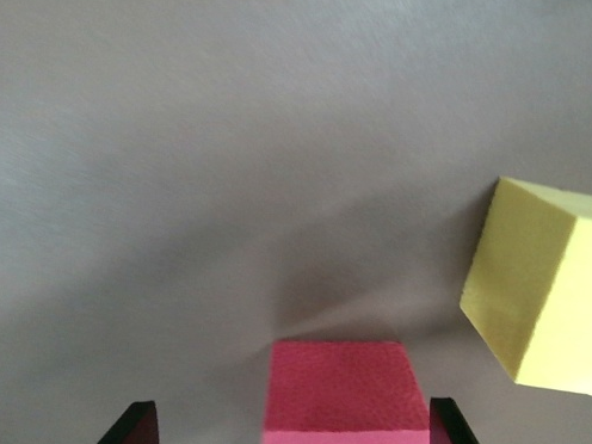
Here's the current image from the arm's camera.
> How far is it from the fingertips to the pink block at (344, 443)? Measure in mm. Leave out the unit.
21
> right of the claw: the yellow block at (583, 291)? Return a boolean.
true
